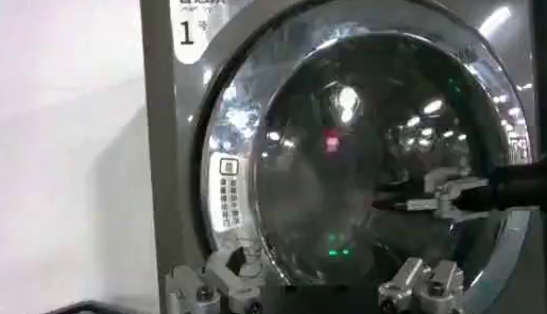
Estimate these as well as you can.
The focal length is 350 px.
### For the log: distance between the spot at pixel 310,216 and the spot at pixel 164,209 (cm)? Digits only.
22.1

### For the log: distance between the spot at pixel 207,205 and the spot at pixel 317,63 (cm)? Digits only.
27.3

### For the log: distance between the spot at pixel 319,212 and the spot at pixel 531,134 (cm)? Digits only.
46.7

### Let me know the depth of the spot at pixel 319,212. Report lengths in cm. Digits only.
55.8

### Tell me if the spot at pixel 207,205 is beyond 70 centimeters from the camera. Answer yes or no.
no

